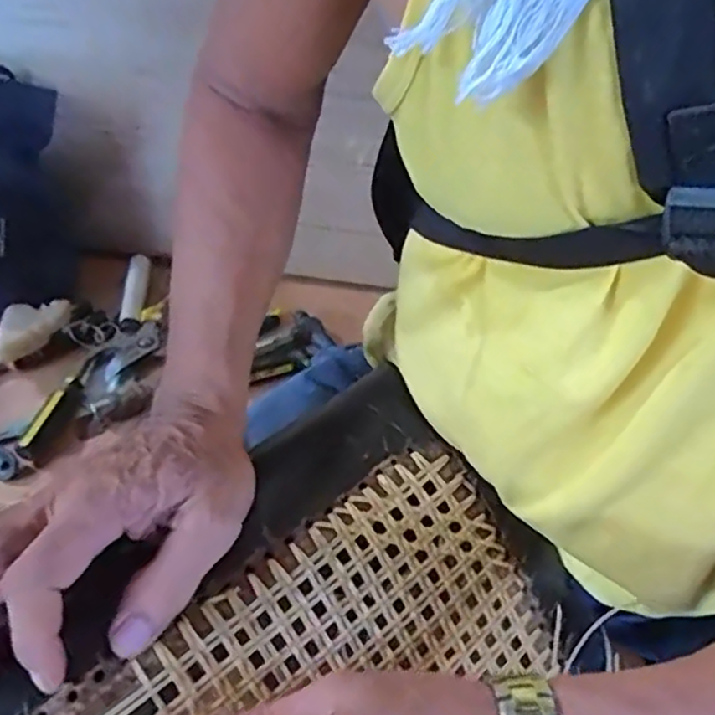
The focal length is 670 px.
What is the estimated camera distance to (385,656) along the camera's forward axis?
1.112 feet

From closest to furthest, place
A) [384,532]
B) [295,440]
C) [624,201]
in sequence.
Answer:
[624,201], [384,532], [295,440]

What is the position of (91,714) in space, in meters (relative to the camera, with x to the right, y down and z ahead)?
(-0.111, 0.149, 0.280)

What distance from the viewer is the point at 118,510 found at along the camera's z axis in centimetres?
29.4

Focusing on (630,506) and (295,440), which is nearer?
(630,506)

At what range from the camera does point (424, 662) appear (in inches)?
13.65

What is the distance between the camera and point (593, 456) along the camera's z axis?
305 millimetres

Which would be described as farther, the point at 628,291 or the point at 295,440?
the point at 295,440

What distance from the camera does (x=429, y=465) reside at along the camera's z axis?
380mm

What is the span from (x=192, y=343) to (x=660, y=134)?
257mm

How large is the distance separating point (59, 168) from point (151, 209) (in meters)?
0.10

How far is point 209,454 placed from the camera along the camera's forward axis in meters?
0.33

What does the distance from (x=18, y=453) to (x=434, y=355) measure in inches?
15.37

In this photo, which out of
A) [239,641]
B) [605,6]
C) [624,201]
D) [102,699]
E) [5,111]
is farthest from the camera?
[5,111]

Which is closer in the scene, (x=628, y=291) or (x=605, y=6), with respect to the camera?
(x=605, y=6)

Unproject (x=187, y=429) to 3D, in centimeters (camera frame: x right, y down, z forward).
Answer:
(-8.5, 3.6, 33.8)

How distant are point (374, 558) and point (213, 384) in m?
0.12

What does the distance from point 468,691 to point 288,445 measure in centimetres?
18.0

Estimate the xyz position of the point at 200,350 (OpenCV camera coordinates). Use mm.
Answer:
(-86, -4, 367)

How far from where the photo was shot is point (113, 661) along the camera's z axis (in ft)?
0.96

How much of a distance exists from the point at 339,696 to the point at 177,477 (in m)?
0.12

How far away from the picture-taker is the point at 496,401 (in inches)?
12.51

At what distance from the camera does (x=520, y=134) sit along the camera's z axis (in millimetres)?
227
